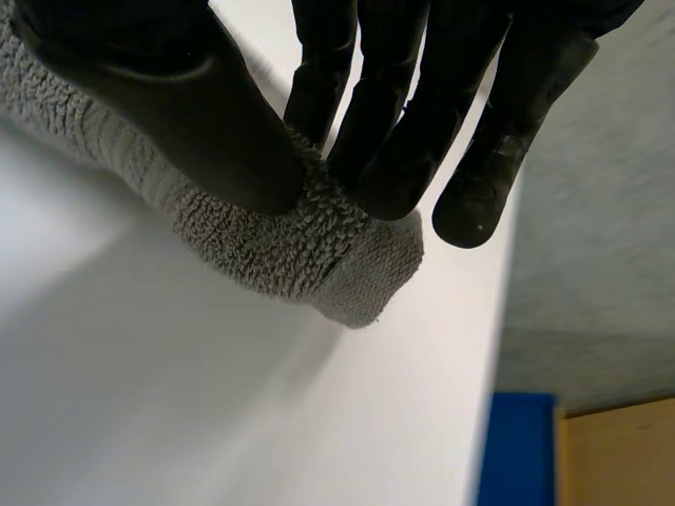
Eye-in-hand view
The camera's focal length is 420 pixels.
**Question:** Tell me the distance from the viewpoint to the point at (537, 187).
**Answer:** 0.652 m.

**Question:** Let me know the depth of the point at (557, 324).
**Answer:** 0.802 m.

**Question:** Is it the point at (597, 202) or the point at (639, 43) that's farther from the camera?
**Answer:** The point at (597, 202).

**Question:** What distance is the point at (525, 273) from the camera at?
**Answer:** 0.759 m.

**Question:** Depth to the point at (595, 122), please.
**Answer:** 0.571 m.

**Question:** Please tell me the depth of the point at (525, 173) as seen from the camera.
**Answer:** 0.647 m.

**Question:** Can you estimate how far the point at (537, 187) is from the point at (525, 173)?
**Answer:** 0.030 m.

